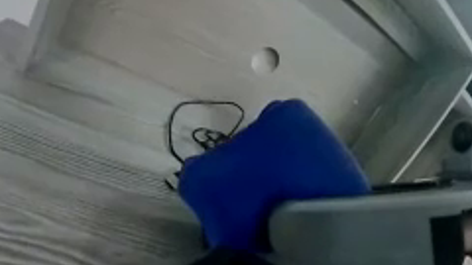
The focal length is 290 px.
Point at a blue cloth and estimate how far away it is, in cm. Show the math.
Location: (286, 156)
Edge pixels: (198, 218), (336, 138)
Apparent span = √((336 - 198)² + (218 - 138)²) = 160 px
Actual span ≈ 7.7 cm
Depth = focal length · actual span / apparent span = 290 · 7.7 / 160 = 14.0 cm
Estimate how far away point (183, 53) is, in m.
0.448
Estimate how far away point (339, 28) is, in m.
0.503
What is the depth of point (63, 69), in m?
0.320
